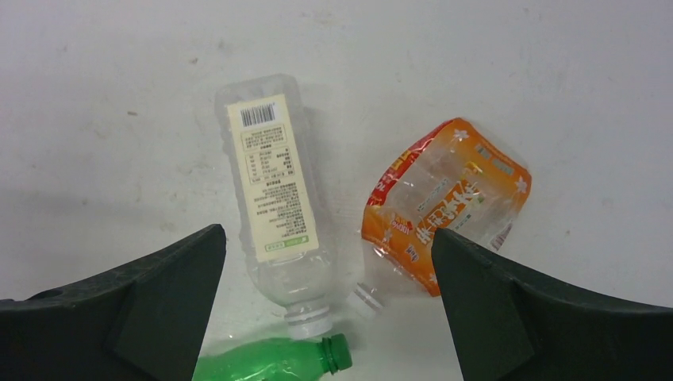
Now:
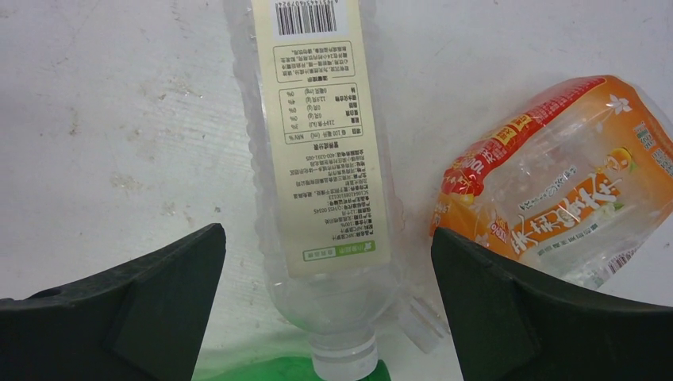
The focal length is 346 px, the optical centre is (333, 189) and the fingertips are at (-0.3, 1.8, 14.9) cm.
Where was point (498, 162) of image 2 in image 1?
[393, 181]
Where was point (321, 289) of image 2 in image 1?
[280, 269]
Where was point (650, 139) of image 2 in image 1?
[487, 153]
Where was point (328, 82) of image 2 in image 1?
[272, 148]
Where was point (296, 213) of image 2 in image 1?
[259, 223]
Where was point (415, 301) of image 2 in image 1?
[359, 286]
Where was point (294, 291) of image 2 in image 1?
[264, 273]
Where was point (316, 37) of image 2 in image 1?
[263, 125]
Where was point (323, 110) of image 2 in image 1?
[270, 163]
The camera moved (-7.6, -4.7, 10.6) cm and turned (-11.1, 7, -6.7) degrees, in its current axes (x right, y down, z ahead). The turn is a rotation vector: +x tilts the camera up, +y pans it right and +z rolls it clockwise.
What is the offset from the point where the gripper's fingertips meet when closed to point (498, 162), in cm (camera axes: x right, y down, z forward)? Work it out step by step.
In image 1: (393, 181)
Lens distortion: small
Without the rotation = (393, 181) rotated by (11.1, -7, 6.7) degrees = (355, 118)
Shift in x = 355 - 498 = -143 px
Pixels from centre = 355 - 333 = 22 px
Depth = (focal length * move right - pixels from centre * move ahead) / shift = (346 * (-7.6) - 22 * 10.6) / (-143) = (-2629.6 - 233.2) / (-143) = -2862.8 / (-143) = 20.0 cm
Right of the camera = (x - centre x) * depth / focal length = (498 - 333) * 20.0 / 346 = 9.5 cm
Down from the camera = (y - centre y) * depth / focal length = (162 - 189) * 20.0 / 346 = -1.6 cm
From the fingertips = (right, down, depth) - fingertips = (9.5, -1.6, 20.0) - (-0.3, 1.8, 14.9) = (9.8, -3.4, 5.1) cm
Is that point where the fingertips would close? no
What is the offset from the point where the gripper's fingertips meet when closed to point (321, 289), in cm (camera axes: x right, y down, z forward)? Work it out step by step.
In image 1: (280, 269)
Lens distortion: small
Without the rotation = (280, 269) rotated by (11.1, -7, 6.7) degrees = (232, 193)
Shift in y = 193 - 289 = -96 px
Pixels from centre = 193 - 189 = 4 px
Depth = (focal length * move down - pixels from centre * move ahead) / shift = (346 * (-4.7) - 4 * 10.6) / (-96) = (-1626.2 - 42.4) / (-96) = -1668.6 / (-96) = 17.4 cm
Right of the camera = (x - centre x) * depth / focal length = (321 - 333) * 17.4 / 346 = -0.6 cm
Down from the camera = (y - centre y) * depth / focal length = (289 - 189) * 17.4 / 346 = 5.0 cm
From the fingertips = (right, down, depth) - fingertips = (-0.6, 5.0, 17.4) - (-0.3, 1.8, 14.9) = (-0.3, 3.2, 2.5) cm
Is that point where the fingertips would close? no
